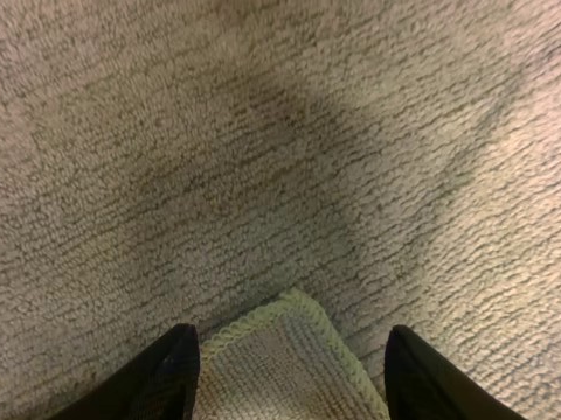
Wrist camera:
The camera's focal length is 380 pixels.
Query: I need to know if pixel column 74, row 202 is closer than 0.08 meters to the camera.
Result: no
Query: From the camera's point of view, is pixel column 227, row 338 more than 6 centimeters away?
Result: yes
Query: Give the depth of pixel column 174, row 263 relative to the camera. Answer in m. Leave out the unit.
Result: 0.110
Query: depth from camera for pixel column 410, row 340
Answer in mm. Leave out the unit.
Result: 82
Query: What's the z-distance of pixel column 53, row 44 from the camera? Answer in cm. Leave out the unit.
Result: 10.8
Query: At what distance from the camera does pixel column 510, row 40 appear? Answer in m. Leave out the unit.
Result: 0.118
